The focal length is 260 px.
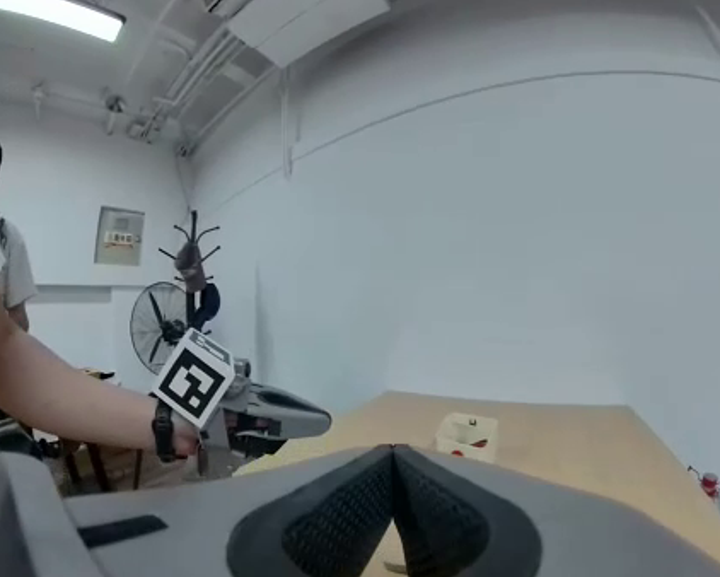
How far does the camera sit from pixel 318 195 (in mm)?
1516

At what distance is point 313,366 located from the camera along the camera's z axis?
1.468m

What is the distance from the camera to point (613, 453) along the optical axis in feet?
1.228

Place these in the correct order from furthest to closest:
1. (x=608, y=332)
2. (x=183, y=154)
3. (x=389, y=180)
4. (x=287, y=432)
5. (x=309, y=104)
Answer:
1. (x=183, y=154)
2. (x=309, y=104)
3. (x=389, y=180)
4. (x=608, y=332)
5. (x=287, y=432)

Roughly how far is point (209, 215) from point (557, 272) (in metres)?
2.829

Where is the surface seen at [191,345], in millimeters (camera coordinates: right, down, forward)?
(-165, 52, 229)

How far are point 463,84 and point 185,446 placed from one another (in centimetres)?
159.6

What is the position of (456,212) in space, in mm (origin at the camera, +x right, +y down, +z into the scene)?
(404, -332, 1040)

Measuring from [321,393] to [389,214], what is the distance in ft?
3.459

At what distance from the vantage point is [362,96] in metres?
1.402

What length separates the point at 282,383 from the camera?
1634 millimetres

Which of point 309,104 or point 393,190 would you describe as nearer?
point 393,190

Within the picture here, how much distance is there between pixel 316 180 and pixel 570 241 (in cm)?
137.5

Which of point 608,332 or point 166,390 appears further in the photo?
point 608,332

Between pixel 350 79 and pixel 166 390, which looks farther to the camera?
pixel 350 79

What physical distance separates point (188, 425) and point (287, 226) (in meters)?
1.562

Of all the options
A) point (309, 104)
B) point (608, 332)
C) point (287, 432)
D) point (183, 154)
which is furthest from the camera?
point (183, 154)

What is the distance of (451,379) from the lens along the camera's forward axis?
999 mm

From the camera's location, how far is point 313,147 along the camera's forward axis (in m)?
1.590

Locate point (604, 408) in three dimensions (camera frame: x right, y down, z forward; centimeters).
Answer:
(85.6, 41.0, 60.7)

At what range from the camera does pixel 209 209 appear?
7.938 feet

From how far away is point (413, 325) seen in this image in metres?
1.118

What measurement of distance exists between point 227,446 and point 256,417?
0.167 feet
